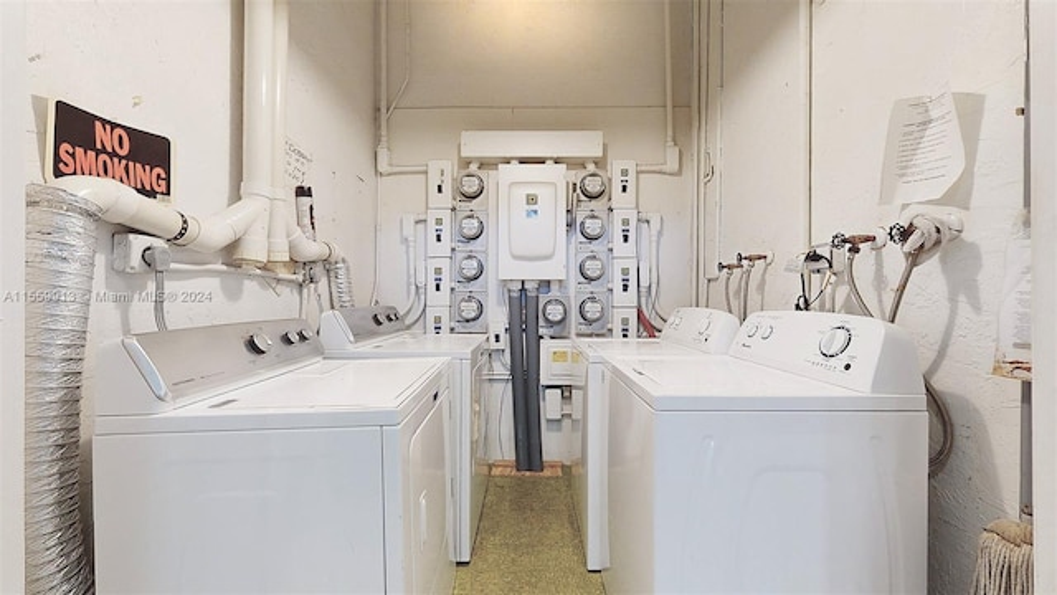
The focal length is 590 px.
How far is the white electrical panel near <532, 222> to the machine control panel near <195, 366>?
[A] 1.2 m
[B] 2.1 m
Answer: [B]
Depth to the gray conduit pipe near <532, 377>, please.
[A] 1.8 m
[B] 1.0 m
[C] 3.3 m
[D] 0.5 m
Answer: [C]
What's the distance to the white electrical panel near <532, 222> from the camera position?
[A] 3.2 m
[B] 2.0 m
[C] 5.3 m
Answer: [A]
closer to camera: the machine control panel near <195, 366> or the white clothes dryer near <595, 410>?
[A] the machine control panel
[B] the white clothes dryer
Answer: [A]
